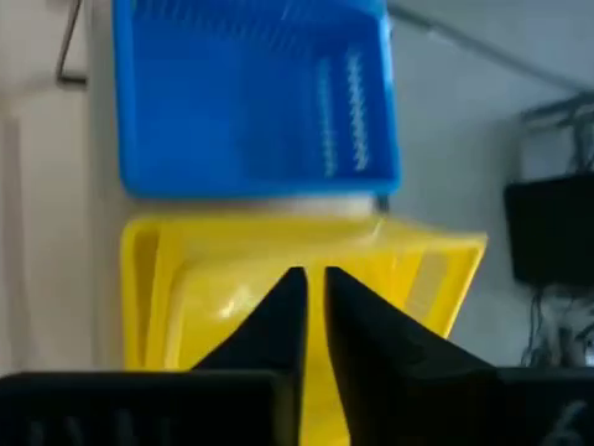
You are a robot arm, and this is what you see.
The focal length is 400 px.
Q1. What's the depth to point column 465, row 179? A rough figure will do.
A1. about 205 centimeters

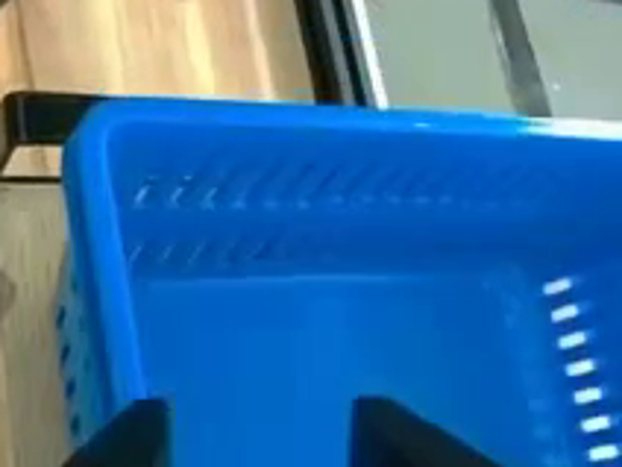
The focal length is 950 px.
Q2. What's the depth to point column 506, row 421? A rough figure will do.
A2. about 25 centimeters

